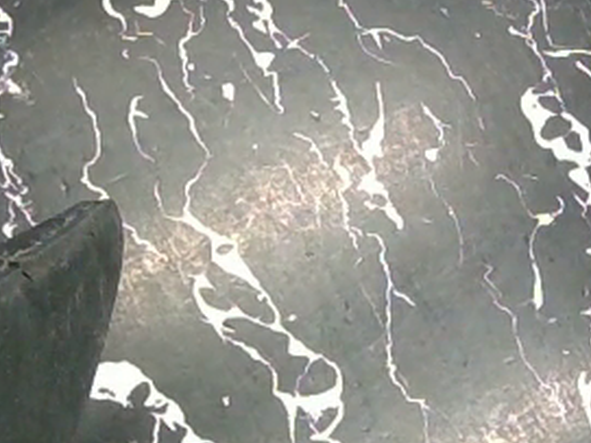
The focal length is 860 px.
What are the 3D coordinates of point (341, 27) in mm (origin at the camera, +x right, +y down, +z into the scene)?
(20, -86, 372)

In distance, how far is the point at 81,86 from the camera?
0.348 meters

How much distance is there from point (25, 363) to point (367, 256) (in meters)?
0.246

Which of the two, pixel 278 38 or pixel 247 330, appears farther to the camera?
pixel 278 38

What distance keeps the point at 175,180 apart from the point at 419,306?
11.1cm

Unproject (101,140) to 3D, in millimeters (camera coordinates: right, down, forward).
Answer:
(-76, -32, 345)

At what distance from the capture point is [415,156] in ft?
1.202

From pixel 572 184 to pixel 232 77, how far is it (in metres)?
0.158

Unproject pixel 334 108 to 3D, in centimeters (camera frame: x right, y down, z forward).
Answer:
(1.7, -4.9, 36.4)

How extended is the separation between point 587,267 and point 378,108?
0.115 metres

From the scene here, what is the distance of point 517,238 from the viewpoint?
0.367 meters

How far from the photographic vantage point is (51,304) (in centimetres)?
12.3

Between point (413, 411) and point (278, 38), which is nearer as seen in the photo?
point (413, 411)

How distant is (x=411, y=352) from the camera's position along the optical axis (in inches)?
13.73

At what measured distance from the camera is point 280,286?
1.133 feet

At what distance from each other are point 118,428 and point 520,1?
0.254 meters

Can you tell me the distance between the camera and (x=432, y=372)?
349 millimetres

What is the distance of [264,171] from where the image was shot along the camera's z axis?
0.354 metres

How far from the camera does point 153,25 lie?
0.358 metres

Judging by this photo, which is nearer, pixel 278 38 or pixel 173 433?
pixel 173 433

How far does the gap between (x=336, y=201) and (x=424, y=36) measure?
89 millimetres
